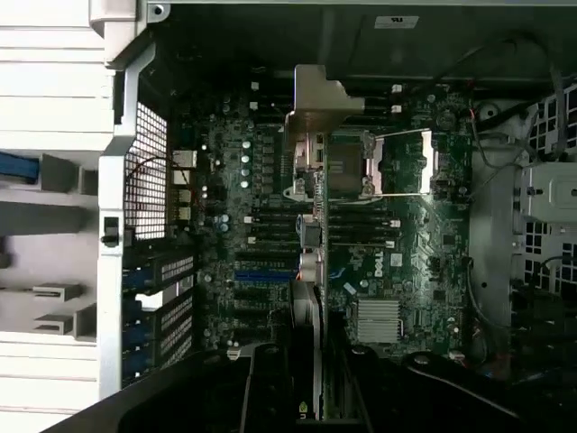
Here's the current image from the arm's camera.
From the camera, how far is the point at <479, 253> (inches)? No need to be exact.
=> 15
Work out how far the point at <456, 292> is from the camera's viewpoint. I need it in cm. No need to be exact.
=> 37
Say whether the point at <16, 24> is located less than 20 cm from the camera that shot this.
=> No.
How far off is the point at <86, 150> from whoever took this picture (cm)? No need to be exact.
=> 40
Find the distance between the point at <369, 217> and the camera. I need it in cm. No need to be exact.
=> 37
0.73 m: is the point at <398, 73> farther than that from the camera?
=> No.
